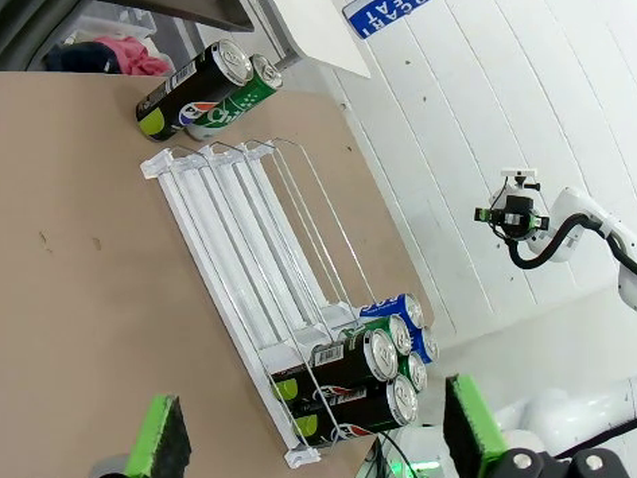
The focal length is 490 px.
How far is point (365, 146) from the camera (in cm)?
214.5
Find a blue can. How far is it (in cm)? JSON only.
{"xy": [424, 341], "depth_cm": 61.9}
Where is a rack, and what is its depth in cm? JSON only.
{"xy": [236, 198], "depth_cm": 61.3}
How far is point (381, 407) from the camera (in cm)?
47.5
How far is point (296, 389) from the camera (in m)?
0.507
